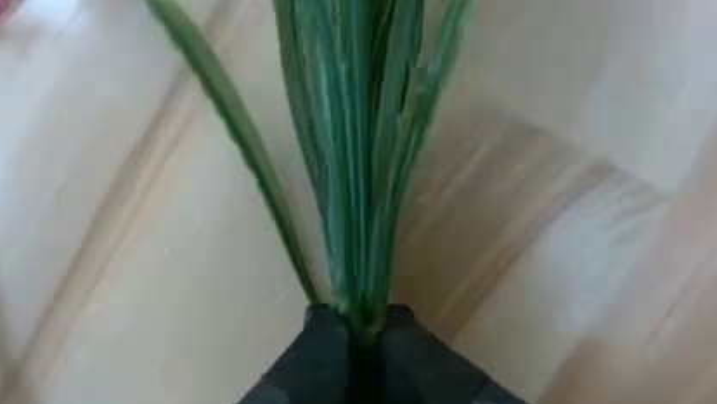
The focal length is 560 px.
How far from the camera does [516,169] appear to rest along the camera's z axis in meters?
0.11

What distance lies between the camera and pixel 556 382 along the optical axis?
0.10 meters

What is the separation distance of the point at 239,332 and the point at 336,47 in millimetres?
60

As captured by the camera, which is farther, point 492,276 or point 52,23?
point 52,23

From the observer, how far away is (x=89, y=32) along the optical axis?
0.13 meters

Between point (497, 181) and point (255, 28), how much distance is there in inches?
2.41

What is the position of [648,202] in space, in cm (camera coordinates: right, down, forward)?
(5.2, 0.0, 10.6)

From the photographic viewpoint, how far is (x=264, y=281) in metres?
0.12

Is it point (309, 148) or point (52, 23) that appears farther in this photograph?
point (52, 23)

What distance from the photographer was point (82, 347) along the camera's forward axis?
0.396ft

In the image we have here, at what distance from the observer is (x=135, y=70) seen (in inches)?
5.02

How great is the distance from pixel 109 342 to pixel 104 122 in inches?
2.00

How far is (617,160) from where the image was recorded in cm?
10.7

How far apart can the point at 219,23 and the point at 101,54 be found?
0.100ft

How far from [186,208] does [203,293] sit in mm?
19

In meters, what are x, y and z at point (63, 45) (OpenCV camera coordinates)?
(-0.072, -0.038, 0.132)

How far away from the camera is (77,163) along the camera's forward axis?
127mm

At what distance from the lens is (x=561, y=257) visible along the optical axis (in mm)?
107

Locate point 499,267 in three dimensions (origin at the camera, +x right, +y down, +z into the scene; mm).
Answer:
(26, 13, 108)

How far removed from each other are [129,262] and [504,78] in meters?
0.09
